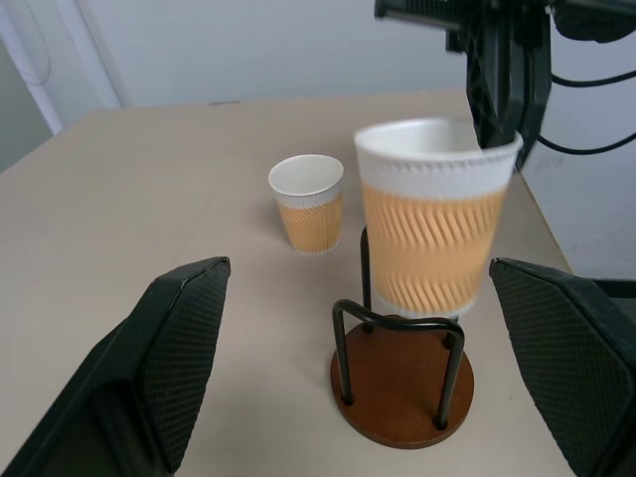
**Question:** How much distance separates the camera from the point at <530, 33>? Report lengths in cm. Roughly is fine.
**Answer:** Approx. 16 cm

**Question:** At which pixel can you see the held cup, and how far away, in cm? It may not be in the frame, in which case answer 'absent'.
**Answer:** <437, 224>, 17 cm

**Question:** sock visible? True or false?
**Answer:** False

